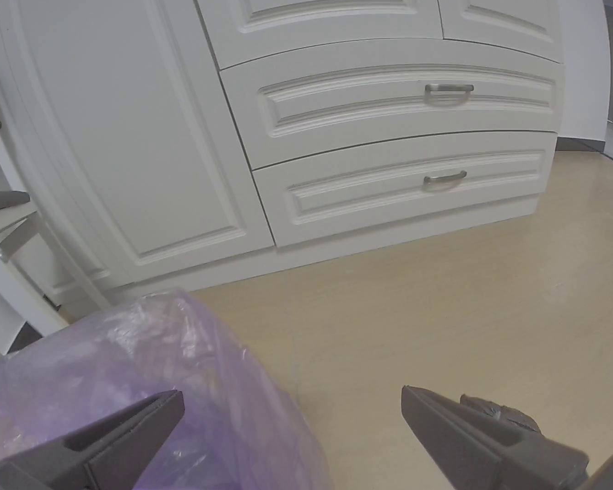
Question: Please tell me whether pixel 428,225 or pixel 389,163 is farther from the camera.
Answer: pixel 428,225

Question: Depth estimate for pixel 435,83, please. Report lengths in centimetres.
Answer: 36.5 cm

Question: Tell me how far into the scene pixel 282,269 sits, measured from the camera. Report lengths in centimetres.
Answer: 58.5 cm

Question: Of pixel 500,357 and pixel 86,199, which lies nearer to the camera?
Answer: pixel 500,357

